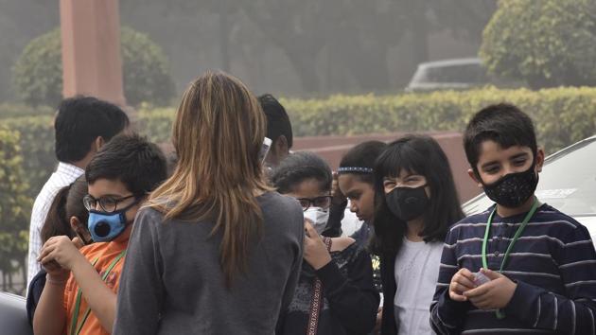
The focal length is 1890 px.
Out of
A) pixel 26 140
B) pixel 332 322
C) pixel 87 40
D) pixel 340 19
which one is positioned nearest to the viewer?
pixel 332 322

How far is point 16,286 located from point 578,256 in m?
15.7

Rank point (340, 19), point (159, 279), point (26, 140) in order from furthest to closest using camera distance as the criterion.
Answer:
1. point (340, 19)
2. point (26, 140)
3. point (159, 279)

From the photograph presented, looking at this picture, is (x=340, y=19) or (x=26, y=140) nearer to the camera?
(x=26, y=140)

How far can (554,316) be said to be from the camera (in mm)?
5015

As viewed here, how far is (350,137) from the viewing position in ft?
90.5

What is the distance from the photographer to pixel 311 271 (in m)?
6.16

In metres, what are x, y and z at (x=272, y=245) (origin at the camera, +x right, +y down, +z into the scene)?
(-0.06, 0.20, 4.74)

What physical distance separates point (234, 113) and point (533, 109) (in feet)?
67.8

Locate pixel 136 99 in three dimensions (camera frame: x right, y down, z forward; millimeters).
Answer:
(-3071, -1288, 35922)

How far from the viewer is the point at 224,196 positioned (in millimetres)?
4631

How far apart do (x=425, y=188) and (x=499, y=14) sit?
75.6 feet

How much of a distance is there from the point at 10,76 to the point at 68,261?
2208 inches

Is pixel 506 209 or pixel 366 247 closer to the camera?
pixel 506 209

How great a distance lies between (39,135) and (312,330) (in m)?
25.5

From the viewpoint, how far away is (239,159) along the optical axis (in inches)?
186

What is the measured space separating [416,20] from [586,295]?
5099 centimetres

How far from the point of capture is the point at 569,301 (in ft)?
16.5

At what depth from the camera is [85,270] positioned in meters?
5.09

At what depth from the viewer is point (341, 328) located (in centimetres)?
611

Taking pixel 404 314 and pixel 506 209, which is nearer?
pixel 506 209

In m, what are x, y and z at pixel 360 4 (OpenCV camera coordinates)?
(1.81, -4.70, 54.39)

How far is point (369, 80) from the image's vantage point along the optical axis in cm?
5883
